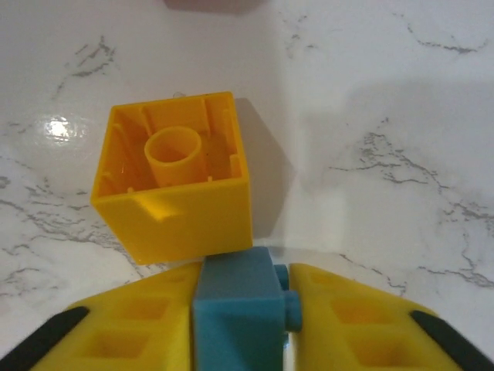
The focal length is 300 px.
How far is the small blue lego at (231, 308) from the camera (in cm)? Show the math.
Actual span ≈ 2.4 cm
Endpoints: (192, 308), (299, 308)
Span in the image = 299 - 192 = 107 px
Distance = focal length × actual span / span in the image = 300 × 2.4 / 107 = 6.7 cm
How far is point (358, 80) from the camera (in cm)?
9.0
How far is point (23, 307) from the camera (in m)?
0.091
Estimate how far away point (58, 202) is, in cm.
8.8
